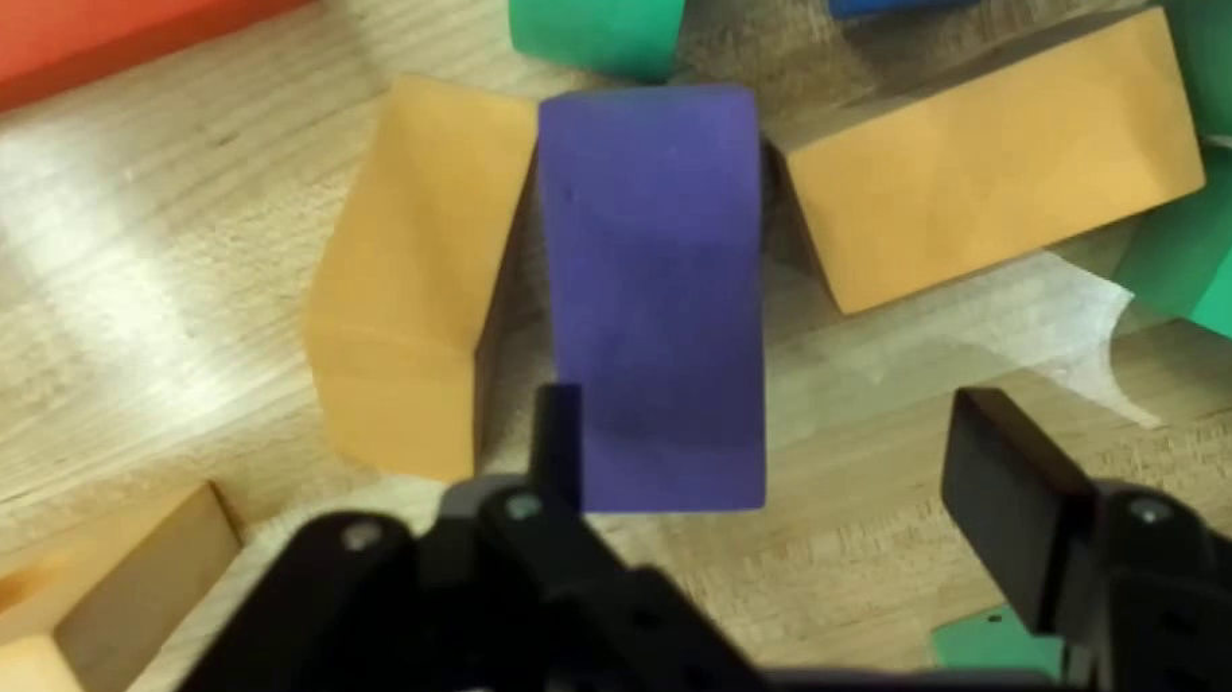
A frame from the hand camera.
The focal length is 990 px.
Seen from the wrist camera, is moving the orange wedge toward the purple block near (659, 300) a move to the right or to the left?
right
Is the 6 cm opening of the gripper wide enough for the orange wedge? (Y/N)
Y
